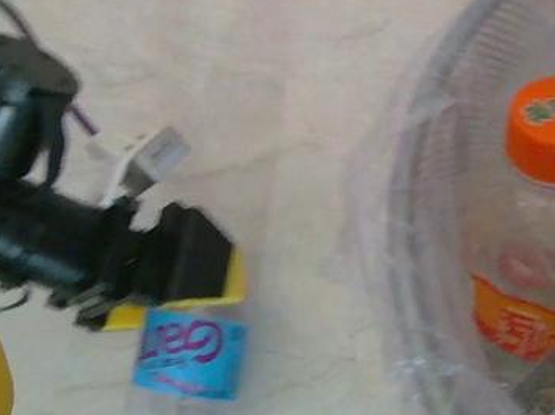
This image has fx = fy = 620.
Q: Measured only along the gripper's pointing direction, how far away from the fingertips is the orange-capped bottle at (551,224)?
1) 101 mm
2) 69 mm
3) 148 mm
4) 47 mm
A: 1
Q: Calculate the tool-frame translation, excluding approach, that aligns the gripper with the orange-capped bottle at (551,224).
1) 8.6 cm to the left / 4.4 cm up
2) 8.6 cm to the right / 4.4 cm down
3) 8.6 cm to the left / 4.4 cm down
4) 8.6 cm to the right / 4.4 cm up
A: 2
